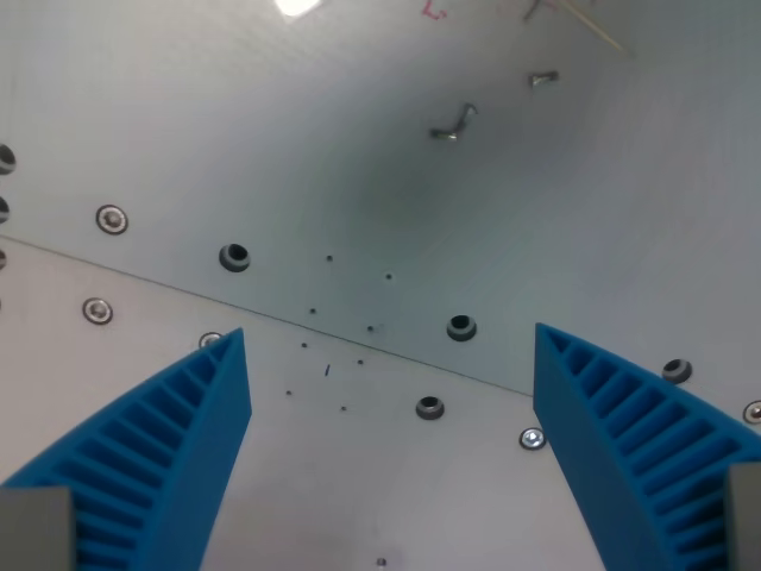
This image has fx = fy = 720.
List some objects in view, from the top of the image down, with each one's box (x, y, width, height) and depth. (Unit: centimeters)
- metal screw: [529, 71, 30, 17], 37.1 cm
- metal screw: [430, 103, 48, 39], 37.8 cm
- metal screw: [96, 205, 32, 31], 40.8 cm
- metal screw: [82, 297, 31, 28], 43.2 cm
- metal screw: [199, 332, 23, 17], 43.7 cm
- metal screw: [520, 428, 26, 23], 46.1 cm

